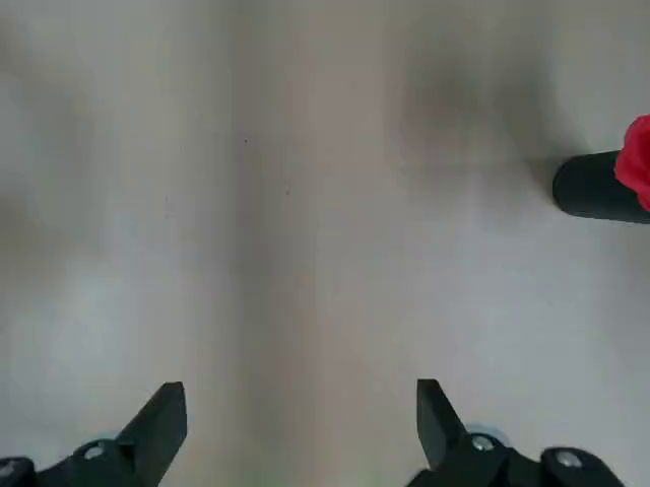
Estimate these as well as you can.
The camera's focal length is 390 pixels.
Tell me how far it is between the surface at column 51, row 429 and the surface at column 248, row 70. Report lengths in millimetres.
686

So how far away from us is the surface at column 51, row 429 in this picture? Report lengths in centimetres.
67.1

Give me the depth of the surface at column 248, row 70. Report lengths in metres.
0.586

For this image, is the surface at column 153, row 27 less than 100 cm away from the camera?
Yes

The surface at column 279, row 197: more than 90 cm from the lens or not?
No

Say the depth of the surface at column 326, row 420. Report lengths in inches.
26.2

